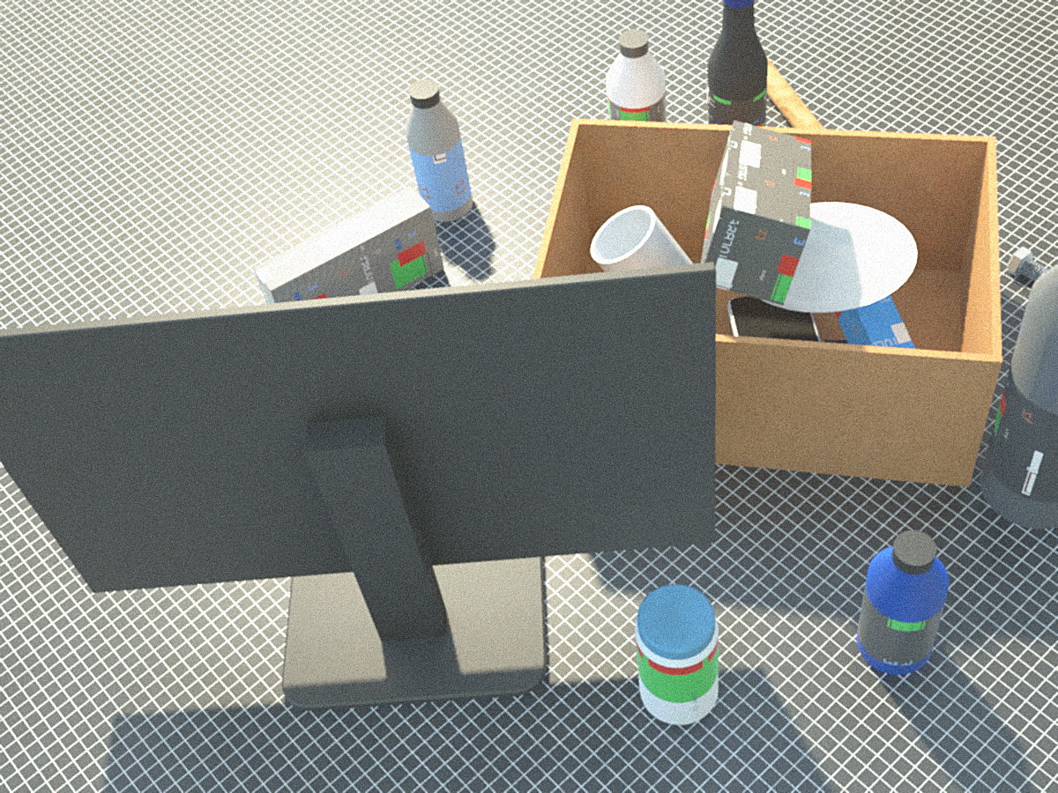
### Depth check: is the plate located at <849, 259> in front of the jar located at <677, 654> from the camera's point of view?
nope

### If I'm looking through this camera, how far away is point <452, 665>?
43.3in

### what depth is point <661, 648> at
38.0in

### Tell me whether point <375, 643> is closer to the camera than the bottle located at <437, 153>.
yep

### How far off is point <874, 3> from whoever took this picture?
62.7in

### How far is point <203, 610> from where the picture was taken?
46.1in

### What's the distance from my viewpoint to point <647, 191>?
51.5in

